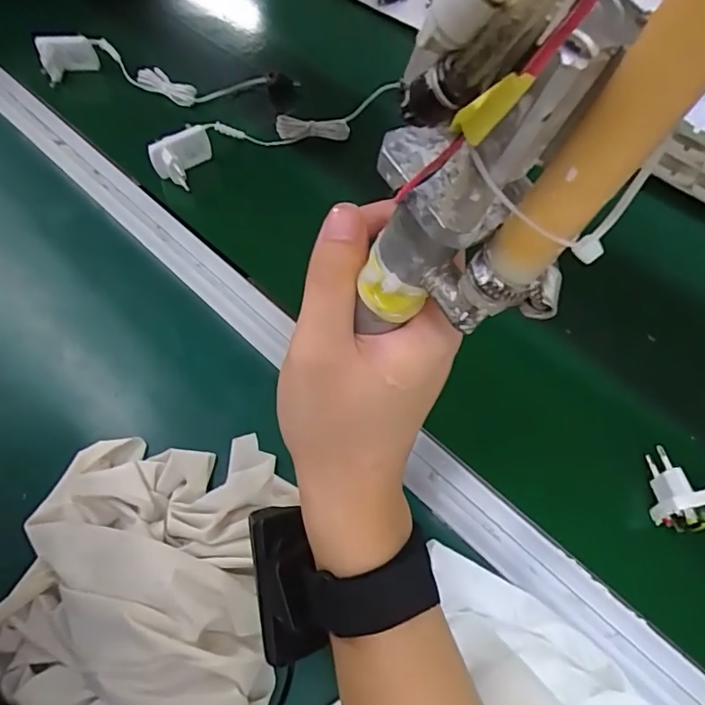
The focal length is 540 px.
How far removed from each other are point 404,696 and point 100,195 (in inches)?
20.94

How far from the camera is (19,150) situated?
1.975ft

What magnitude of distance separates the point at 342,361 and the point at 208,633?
246 mm

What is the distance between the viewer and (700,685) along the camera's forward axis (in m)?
0.340

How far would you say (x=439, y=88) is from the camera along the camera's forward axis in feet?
0.338

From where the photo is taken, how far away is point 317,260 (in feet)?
0.683

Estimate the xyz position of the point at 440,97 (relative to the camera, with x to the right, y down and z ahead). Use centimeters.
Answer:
(1.7, -4.9, 10.4)

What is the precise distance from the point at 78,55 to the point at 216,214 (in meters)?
0.279

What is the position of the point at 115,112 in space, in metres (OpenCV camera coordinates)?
(-0.279, -0.282, 0.639)

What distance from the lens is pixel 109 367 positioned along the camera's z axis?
1.781 ft

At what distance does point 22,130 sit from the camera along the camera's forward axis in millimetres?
610

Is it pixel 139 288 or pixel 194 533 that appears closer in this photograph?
pixel 194 533

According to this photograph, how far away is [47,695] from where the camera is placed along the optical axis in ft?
1.042

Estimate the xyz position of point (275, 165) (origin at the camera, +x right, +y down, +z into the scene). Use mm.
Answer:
(-84, -205, 596)

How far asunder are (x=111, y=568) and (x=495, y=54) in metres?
0.354

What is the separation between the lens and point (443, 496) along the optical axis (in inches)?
15.84

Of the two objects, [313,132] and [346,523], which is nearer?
[346,523]

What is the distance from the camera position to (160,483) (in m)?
0.398

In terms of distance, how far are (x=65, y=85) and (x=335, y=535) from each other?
689 mm

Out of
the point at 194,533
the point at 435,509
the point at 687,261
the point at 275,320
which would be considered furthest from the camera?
the point at 687,261

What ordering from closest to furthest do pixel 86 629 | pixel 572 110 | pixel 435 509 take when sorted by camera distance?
pixel 572 110 < pixel 86 629 < pixel 435 509

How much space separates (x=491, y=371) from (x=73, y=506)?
385mm

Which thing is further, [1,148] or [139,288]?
[1,148]
